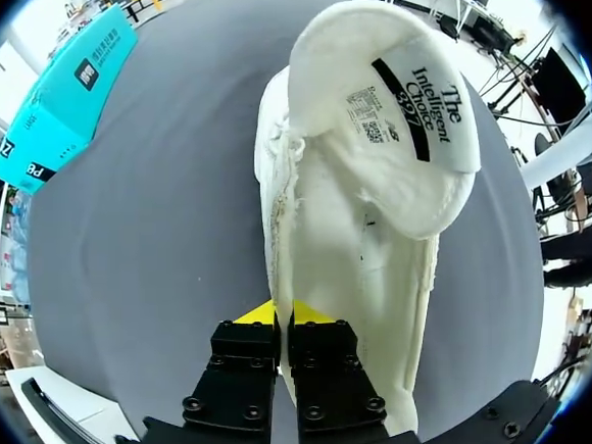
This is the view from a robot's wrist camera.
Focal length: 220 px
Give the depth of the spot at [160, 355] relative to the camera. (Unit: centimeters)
15.3 cm.

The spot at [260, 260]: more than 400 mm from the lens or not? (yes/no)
No

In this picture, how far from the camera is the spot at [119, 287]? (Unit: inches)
I'd say 6.6 in.

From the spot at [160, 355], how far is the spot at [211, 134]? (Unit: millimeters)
Looks like 239 mm.

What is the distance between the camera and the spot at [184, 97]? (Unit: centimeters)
Approximately 22.0 cm.

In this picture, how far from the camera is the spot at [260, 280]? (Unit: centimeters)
The spot at [260, 280] sits about 17.3 cm away.

